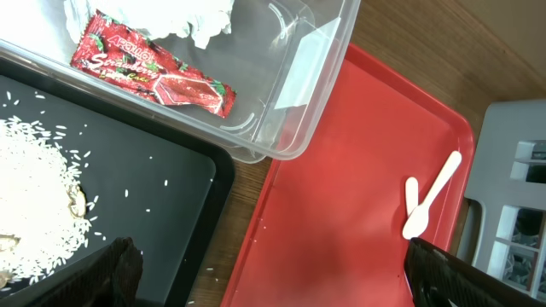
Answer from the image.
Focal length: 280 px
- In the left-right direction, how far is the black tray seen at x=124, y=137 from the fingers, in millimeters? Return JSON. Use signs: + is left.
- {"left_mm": 133}
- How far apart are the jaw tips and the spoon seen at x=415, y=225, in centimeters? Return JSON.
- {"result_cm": 34}
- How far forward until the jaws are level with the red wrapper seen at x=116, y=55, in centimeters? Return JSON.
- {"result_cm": 18}
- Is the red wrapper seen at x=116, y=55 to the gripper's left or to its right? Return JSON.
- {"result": "left"}
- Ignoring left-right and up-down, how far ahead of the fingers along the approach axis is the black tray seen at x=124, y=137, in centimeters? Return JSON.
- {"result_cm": 16}
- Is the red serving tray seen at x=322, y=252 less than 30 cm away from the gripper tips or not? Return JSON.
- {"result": true}
